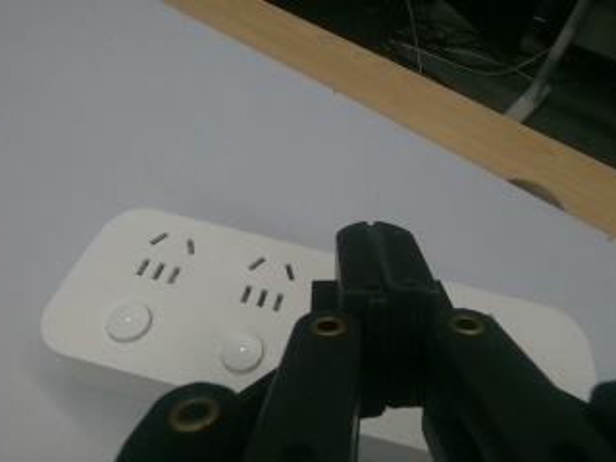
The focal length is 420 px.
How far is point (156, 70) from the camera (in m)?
0.292
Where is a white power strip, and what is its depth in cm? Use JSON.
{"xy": [179, 303], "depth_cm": 15.4}
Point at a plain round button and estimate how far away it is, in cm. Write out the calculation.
Pixel: (131, 316)
Endpoints: (106, 322), (151, 322)
Size in pixels = 151 - 106 = 45 px
Actual size ≈ 1.5 cm
Depth = focal length * actual size / size in pixels = 420 * 1.5 / 45 = 14.0 cm
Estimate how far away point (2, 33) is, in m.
0.300
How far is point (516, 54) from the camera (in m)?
1.556
